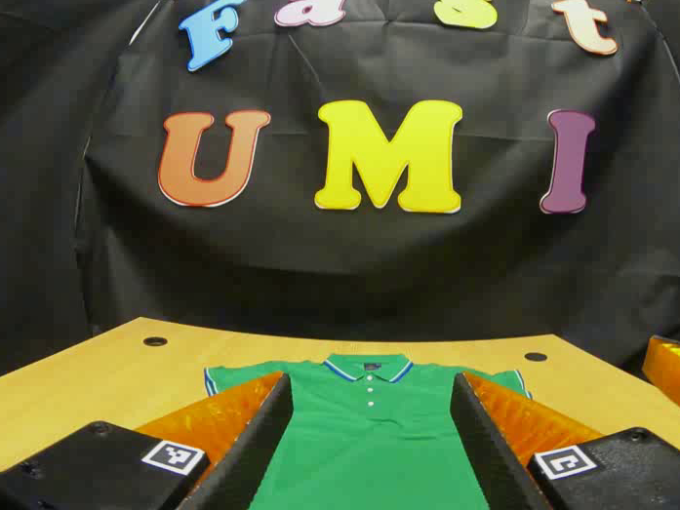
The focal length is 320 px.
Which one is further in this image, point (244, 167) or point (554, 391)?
point (244, 167)

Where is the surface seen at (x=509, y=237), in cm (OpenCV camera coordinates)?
(39.3, -4.0, 64.9)

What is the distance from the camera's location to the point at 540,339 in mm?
572

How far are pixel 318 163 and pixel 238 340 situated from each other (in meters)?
0.481

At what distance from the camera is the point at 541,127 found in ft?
1.945

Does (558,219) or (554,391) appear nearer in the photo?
(554,391)

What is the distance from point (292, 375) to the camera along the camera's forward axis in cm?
49.1

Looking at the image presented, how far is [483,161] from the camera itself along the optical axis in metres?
0.632

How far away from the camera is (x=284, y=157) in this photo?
2.224 ft

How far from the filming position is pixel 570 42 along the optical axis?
50.4 centimetres

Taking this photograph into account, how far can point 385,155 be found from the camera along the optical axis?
25.71 inches

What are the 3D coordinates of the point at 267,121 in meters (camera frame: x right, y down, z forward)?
(-0.184, -0.360, 0.680)

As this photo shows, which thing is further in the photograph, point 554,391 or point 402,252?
point 402,252

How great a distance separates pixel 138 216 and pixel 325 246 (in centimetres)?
52.5

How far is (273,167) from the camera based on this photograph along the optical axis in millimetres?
680

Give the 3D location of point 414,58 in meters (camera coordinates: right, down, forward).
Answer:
(0.173, -0.559, 0.626)

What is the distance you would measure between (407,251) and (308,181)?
0.278m

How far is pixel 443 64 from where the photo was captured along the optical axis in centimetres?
61.8

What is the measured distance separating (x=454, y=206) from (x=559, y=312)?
1.426 ft

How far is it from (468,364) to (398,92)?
69.0 cm

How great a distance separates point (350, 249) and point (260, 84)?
535 mm
